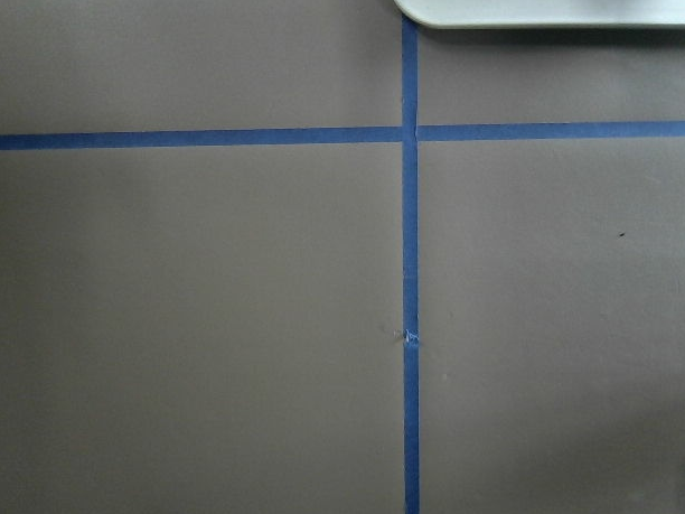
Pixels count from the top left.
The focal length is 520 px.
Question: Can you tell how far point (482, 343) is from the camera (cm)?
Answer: Somewhere near 34.7 cm.

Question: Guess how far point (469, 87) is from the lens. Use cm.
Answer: Looks like 33.3 cm.

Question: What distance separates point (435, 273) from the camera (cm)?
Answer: That's 34.4 cm.

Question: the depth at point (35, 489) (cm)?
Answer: About 36.4 cm from the camera.

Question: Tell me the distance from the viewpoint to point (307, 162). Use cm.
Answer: The camera is 34.0 cm from point (307, 162).

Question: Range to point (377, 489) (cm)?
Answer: Somewhere near 35.7 cm.

